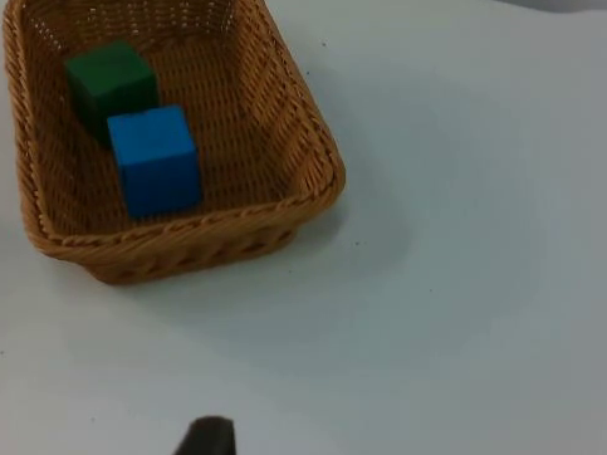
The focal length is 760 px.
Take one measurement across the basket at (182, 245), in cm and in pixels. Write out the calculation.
Real size ≈ 19.8 cm
Edges: (15, 142), (314, 100)
Size in the image = √((314 − 15)² + (142 − 100)²) = 302 px
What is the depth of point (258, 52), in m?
0.58
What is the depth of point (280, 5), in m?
0.72
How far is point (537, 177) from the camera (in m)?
0.56
